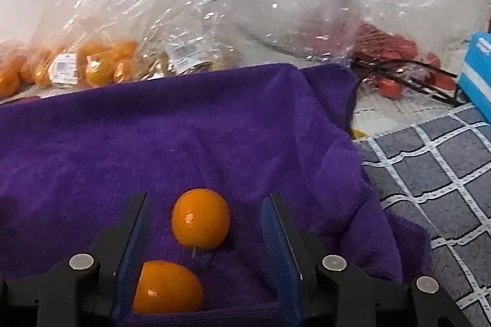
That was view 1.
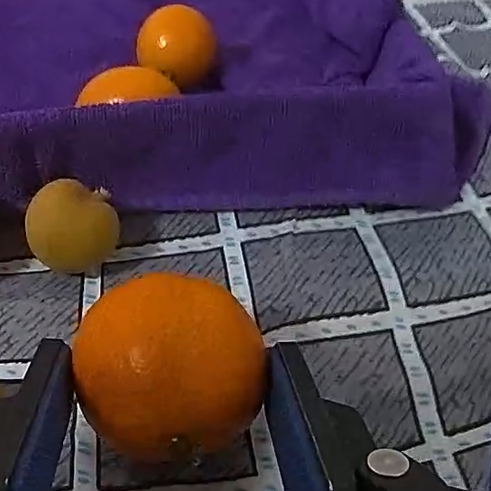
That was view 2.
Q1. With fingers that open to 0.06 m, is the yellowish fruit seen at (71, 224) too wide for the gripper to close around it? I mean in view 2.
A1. No.

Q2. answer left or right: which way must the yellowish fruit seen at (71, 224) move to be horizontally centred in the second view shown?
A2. Right.

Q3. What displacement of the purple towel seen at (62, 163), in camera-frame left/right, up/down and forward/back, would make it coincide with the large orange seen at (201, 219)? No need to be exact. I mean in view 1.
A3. Right: 0.12 m, down: 0.01 m and back: 0.09 m.

